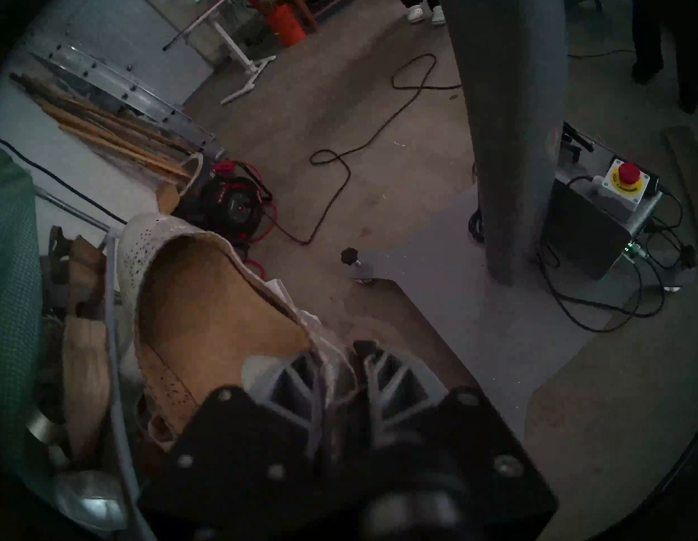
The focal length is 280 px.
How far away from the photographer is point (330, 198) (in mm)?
1250

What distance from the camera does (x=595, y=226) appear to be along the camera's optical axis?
0.474 m

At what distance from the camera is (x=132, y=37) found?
2.269m

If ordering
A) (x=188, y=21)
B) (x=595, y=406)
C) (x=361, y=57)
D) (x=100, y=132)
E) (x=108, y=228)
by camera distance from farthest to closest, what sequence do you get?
(x=188, y=21) → (x=361, y=57) → (x=100, y=132) → (x=595, y=406) → (x=108, y=228)

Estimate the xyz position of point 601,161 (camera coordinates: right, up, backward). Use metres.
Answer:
(0.504, 0.216, -0.450)

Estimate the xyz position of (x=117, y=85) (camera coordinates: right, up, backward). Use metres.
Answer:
(-1.395, 1.117, -1.279)

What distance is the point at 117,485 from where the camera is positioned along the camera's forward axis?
19.9 cm

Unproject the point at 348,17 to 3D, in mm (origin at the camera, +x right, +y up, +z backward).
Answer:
(1, 2239, -2074)

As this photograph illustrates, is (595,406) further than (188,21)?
No

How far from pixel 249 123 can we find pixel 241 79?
1.053 meters

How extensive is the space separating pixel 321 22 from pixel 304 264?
2.653m

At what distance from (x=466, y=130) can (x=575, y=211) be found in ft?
2.320

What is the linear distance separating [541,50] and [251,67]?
288.6 centimetres

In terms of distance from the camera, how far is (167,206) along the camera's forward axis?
4.376ft

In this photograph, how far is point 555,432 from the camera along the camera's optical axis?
1.910 feet

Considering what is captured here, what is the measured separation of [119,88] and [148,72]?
2109mm

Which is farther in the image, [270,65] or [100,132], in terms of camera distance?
[270,65]

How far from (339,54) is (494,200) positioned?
2035mm

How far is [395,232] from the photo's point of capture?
102.1 cm

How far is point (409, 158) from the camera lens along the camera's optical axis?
1.127m

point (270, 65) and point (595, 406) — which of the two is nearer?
point (595, 406)

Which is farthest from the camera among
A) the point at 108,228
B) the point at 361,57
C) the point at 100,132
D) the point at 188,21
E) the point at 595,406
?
the point at 188,21

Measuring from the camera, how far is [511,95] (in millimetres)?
242
